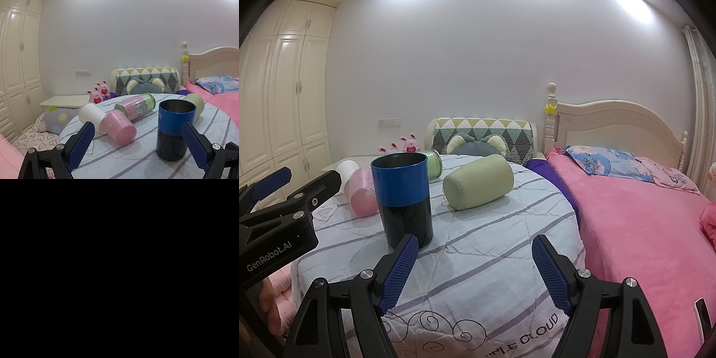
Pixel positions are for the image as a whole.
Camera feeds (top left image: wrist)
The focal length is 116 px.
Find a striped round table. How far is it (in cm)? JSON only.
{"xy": [132, 169], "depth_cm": 17.2}
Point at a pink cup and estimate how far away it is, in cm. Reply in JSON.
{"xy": [119, 128], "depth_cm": 23.0}
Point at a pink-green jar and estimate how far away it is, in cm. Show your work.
Location: (138, 107)
Edge pixels: (132, 97), (139, 117)
Apparent size = sqrt((139 - 132)**2 + (117 - 97)**2) = 21 px
True size ~ 6.8 cm
Depth = focal length * true size / apparent size = 116 * 6.8 / 21 = 37.6 cm
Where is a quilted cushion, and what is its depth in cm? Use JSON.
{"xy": [122, 83], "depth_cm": 120.3}
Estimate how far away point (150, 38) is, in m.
1.254
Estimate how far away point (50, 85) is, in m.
1.505
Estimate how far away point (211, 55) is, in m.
1.226
